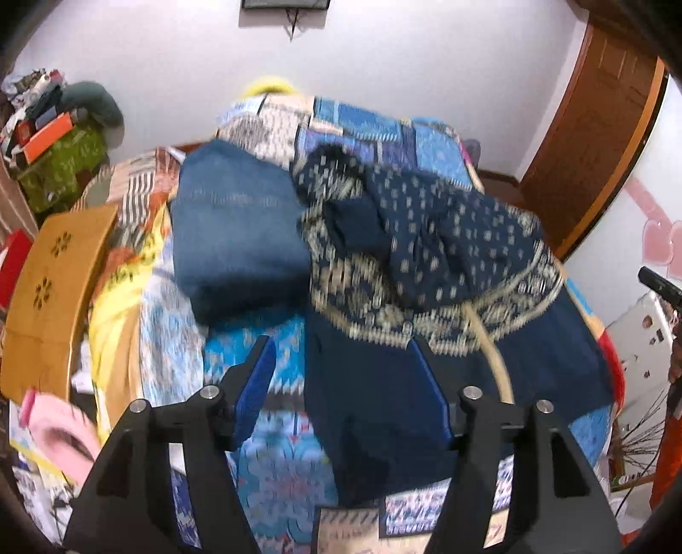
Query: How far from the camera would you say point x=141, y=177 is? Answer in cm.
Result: I'd estimate 61.9 centimetres.
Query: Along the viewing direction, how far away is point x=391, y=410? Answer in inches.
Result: Roughly 9.3 inches.
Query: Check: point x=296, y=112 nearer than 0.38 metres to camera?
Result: no
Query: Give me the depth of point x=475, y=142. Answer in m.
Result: The camera is 1.296 metres from point x=475, y=142.
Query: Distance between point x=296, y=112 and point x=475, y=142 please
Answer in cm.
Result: Approximately 125.1 centimetres.
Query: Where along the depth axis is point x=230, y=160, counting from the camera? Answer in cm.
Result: Estimated at 33.2 centimetres.
